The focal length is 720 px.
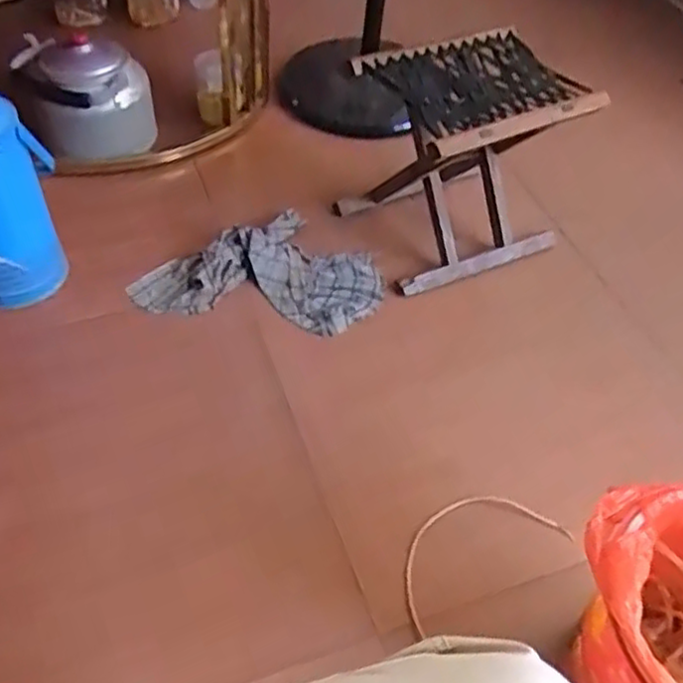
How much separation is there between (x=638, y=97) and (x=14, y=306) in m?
1.283

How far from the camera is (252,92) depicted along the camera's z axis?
1498mm

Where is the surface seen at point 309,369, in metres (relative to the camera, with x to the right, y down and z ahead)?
(-0.048, 0.042, 1.069)

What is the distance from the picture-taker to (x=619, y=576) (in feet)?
2.063

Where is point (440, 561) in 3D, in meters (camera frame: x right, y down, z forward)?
(0.124, 0.275, 0.905)

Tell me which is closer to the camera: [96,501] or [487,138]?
[96,501]

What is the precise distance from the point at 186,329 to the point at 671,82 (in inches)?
43.98

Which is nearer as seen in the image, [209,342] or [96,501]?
[96,501]

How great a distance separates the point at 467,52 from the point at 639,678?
3.052ft

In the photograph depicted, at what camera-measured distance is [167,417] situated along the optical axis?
3.407 feet

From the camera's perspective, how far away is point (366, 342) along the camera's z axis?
3.676ft

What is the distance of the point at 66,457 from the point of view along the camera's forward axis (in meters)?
0.972

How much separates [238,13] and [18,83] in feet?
1.543

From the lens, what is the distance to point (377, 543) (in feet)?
2.917

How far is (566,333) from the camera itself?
3.767 ft

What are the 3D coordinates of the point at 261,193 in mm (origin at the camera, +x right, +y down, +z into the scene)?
(-154, -287, 1396)

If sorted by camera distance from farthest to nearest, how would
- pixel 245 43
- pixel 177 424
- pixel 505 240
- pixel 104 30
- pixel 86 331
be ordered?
pixel 104 30
pixel 245 43
pixel 505 240
pixel 86 331
pixel 177 424

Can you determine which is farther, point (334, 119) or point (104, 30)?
point (104, 30)

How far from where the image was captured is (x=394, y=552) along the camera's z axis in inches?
35.20

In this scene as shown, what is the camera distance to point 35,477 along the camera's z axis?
94.3 cm

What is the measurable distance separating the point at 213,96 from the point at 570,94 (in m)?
0.693

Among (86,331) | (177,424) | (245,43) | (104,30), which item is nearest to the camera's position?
(177,424)

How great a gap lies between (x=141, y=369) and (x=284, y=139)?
626 mm
